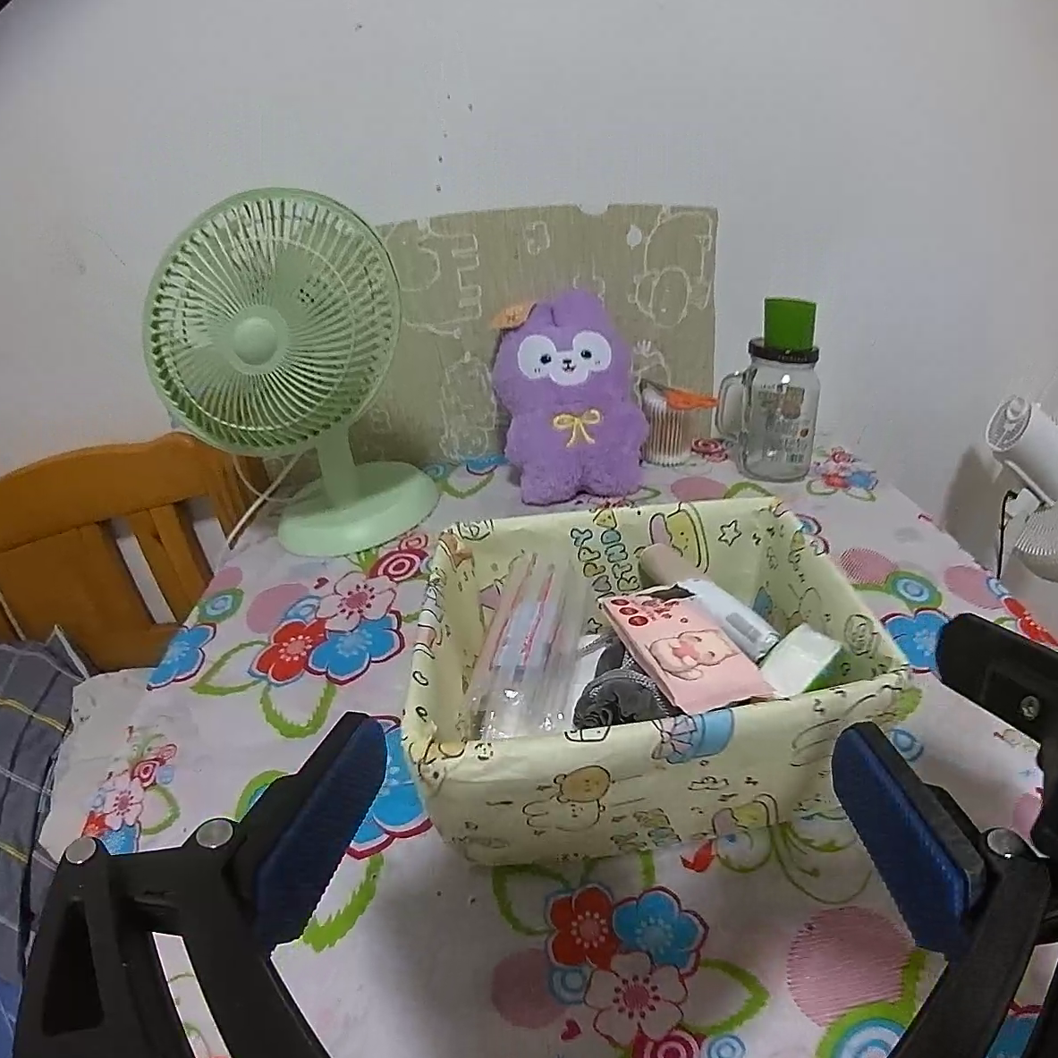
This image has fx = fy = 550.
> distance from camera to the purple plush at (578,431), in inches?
Approximately 19.5 inches.
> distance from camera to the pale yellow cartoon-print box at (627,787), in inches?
Approximately 7.4 inches.
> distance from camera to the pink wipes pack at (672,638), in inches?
Approximately 8.9 inches.
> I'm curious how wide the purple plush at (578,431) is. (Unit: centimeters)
Approximately 12.3 centimeters.
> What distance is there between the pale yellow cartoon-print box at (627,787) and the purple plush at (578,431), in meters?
Approximately 0.370 meters.
